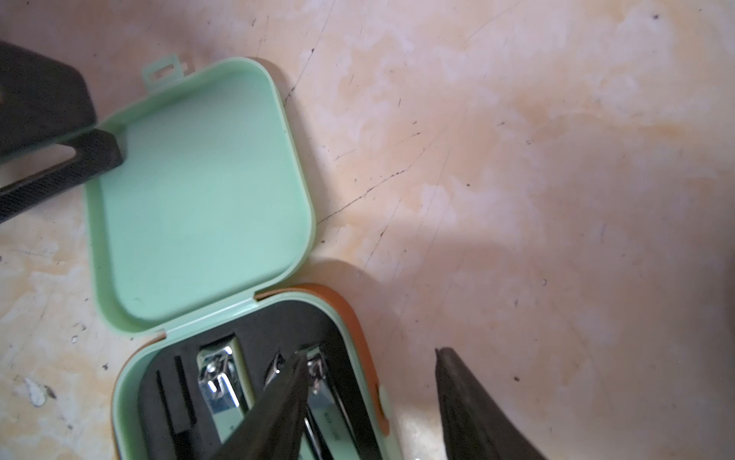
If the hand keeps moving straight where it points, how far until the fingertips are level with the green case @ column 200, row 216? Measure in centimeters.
Approximately 5.7 centimeters.
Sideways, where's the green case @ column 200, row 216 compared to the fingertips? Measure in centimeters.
8.6 centimeters to the left, roughly.
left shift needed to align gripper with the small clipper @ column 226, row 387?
Yes
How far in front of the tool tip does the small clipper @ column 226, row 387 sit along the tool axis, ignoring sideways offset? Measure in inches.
About 0.3 inches, forward only.
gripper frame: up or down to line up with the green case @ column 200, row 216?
In gripper coordinates, the vertical direction toward the green case @ column 200, row 216 is up.
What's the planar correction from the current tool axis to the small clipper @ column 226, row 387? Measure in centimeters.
Move the gripper 6.2 centimeters to the left and 2.1 centimeters down.
